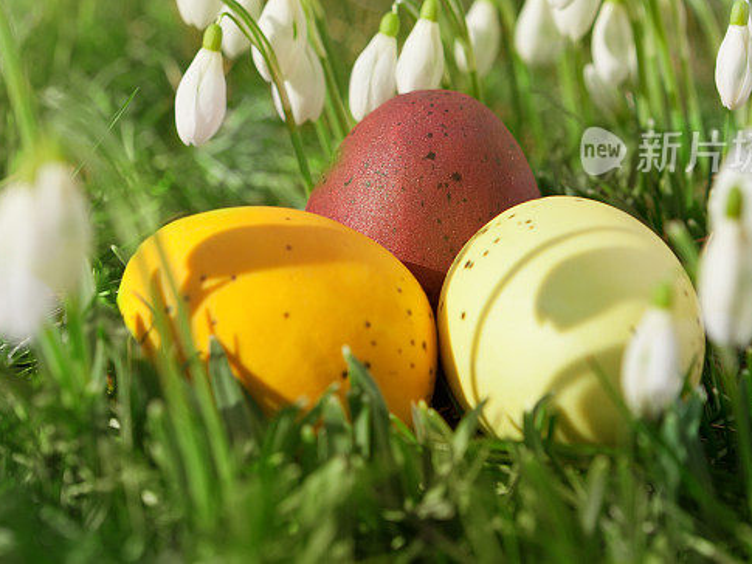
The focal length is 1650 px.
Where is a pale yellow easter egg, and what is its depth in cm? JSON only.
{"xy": [558, 315], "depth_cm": 26.2}
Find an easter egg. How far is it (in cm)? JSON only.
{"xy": [286, 302], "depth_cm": 26.5}
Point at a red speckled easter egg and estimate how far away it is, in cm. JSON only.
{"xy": [425, 180], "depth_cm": 29.4}
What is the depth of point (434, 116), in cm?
29.7
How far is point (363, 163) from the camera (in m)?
0.301
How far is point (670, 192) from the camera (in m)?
0.336
